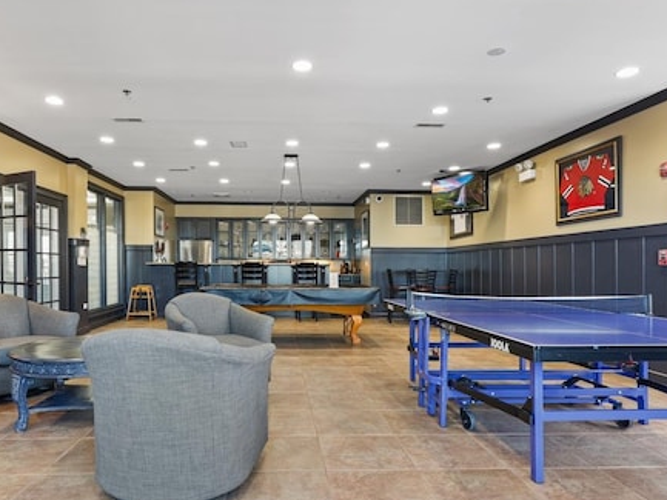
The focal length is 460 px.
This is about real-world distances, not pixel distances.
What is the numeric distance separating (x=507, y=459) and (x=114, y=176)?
7806mm

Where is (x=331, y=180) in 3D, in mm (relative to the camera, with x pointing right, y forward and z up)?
(-68, 8987, 1348)

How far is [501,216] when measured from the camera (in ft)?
26.2

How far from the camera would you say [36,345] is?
327 centimetres

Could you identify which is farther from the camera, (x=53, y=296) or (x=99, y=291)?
(x=99, y=291)

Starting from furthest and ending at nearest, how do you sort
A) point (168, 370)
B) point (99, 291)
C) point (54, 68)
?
1. point (99, 291)
2. point (54, 68)
3. point (168, 370)

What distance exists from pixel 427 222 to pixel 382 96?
5970 mm

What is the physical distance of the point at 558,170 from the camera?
6.38 meters

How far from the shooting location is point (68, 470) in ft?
7.87

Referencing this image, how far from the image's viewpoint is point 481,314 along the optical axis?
3778 millimetres

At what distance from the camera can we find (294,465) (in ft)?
8.44

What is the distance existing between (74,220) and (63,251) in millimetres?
578

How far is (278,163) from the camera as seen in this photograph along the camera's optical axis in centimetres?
739

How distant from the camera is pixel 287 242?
12214 mm

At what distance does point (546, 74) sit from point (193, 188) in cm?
719

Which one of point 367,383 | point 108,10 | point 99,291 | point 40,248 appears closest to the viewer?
point 108,10

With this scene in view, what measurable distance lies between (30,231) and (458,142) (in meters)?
5.45

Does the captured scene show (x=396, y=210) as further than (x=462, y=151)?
Yes

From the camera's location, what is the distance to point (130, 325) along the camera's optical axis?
26.4 feet

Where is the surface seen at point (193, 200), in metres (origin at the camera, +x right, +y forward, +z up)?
(-3.57, 11.26, 1.24)

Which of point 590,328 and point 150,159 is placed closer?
point 590,328

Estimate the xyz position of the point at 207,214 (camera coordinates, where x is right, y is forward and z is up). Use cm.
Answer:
(-332, 1164, 92)

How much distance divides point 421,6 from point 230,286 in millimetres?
4663
